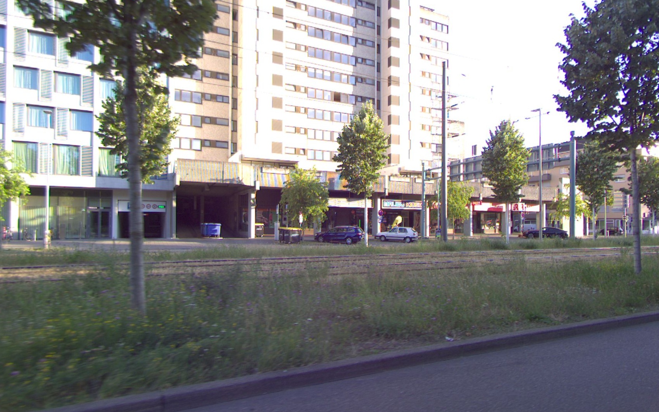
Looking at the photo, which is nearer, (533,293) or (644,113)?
(533,293)

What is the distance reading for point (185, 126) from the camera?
45495mm

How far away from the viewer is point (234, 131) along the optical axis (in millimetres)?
48450

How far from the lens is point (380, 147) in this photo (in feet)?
61.4

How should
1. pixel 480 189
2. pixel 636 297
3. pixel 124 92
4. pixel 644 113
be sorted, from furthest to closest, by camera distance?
pixel 480 189, pixel 644 113, pixel 636 297, pixel 124 92

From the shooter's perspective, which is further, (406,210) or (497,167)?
(406,210)

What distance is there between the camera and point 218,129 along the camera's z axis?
1863 inches

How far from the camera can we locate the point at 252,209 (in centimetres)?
3734

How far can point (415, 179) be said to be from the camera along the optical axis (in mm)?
44582

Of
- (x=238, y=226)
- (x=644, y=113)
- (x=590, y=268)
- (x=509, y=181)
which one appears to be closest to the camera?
(x=590, y=268)

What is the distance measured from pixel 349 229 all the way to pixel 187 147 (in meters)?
24.1

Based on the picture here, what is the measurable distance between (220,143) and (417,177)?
957 inches

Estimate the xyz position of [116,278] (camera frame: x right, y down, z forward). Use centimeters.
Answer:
(-341, 112, 600)

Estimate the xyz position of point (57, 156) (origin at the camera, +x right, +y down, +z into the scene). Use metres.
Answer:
(-21.99, -3.84, 30.23)

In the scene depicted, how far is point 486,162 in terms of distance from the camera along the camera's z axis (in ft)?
73.8

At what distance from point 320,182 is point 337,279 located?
1009 inches

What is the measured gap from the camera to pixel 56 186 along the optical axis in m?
31.6

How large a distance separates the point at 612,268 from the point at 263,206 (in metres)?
37.8

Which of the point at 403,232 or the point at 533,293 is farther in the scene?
the point at 403,232

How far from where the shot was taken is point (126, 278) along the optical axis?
20.2 feet

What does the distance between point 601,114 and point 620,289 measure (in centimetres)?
381

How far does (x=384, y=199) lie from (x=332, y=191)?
22.5 feet

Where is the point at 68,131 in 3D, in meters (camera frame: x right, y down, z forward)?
(-21.11, -5.80, 30.37)
